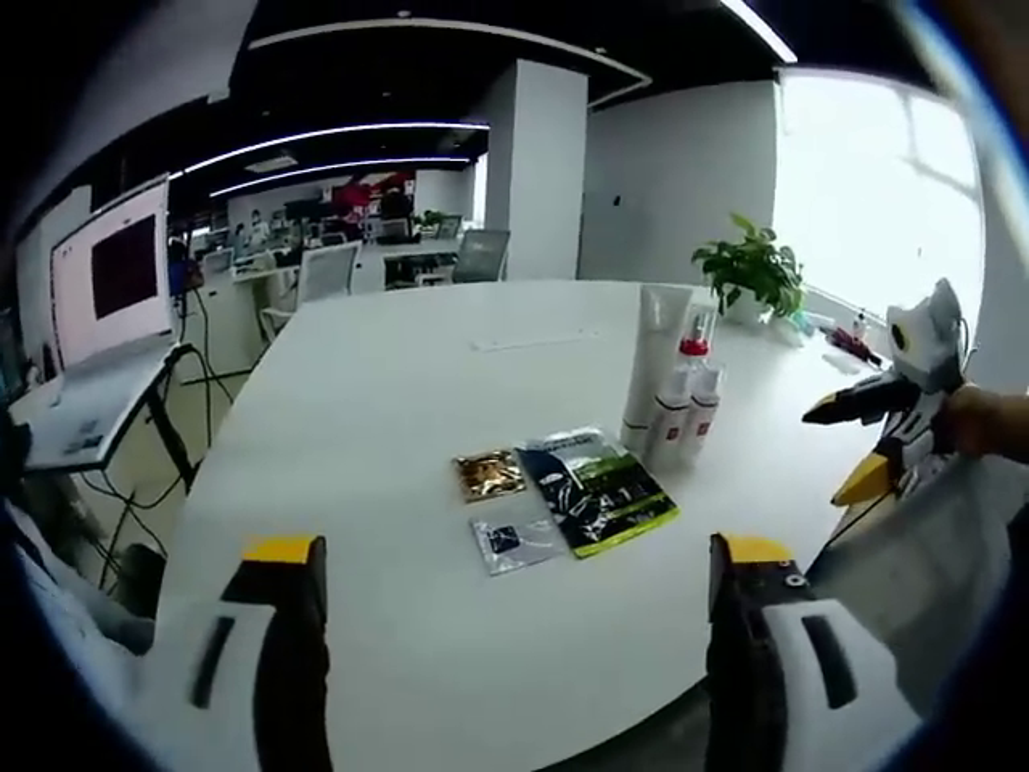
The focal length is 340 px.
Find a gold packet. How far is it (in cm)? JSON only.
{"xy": [487, 475], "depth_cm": 33.2}
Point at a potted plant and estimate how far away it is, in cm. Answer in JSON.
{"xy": [751, 274], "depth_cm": 82.6}
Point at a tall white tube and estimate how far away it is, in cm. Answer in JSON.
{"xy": [663, 301], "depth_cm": 29.8}
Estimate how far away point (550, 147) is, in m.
2.465
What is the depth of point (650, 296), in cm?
29.5
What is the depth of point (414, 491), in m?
0.305
